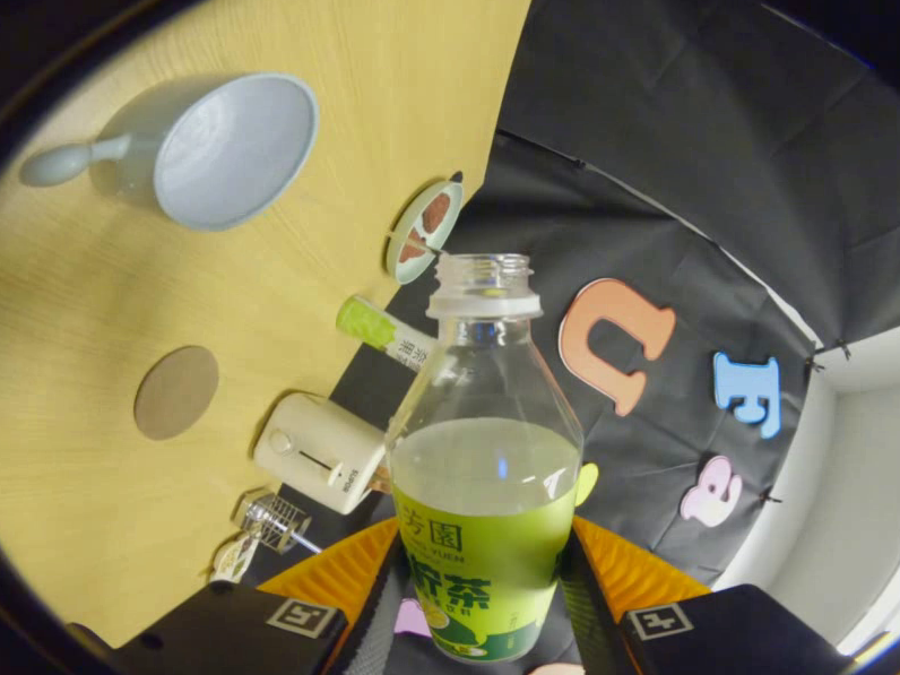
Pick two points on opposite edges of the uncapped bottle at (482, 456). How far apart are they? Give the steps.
True size ~ 6.0 cm
Edge pixels: (389, 475), (583, 437)
Size in pixels = sqrt((583 - 389)**2 + (475 - 437)**2) = 198 px
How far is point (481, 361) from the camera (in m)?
0.101
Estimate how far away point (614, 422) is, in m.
0.814
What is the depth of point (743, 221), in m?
0.706
